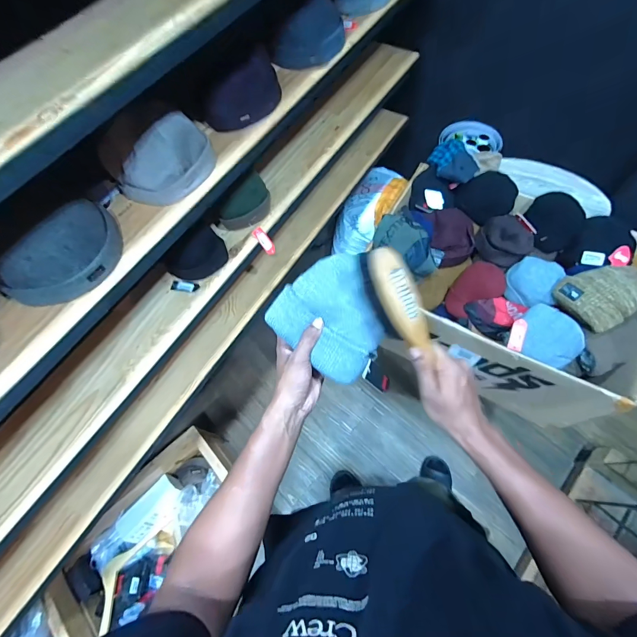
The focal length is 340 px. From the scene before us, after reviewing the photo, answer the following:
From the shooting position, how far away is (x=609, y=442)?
138.4 centimetres

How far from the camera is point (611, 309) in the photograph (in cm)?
72.2

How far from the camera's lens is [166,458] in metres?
1.267

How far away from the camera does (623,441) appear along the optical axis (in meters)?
1.392

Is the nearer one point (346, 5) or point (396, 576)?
point (396, 576)

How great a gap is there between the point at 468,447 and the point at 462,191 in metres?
0.839

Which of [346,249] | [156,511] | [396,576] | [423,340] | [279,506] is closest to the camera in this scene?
[396,576]

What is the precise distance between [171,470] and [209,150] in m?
1.169

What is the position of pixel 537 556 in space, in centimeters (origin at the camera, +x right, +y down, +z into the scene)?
(24.6, 26.7, 37.3)

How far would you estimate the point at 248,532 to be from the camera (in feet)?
1.338

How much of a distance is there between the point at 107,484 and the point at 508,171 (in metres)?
1.442

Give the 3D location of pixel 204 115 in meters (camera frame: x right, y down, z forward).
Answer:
(-0.242, -0.433, 0.736)

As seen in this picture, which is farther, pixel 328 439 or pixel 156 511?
pixel 328 439

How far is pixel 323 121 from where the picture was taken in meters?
1.074

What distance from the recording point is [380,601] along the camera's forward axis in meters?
0.265

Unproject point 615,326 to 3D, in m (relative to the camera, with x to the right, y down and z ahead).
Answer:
(0.669, 0.018, 0.745)

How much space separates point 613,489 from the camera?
1179mm

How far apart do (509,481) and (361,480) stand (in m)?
1.100

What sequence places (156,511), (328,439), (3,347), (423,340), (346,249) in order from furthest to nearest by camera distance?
(346,249)
(328,439)
(156,511)
(3,347)
(423,340)

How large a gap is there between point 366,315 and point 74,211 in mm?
494

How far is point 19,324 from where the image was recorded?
22.91 inches

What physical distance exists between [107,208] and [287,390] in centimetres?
50.8

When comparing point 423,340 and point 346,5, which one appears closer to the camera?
point 423,340
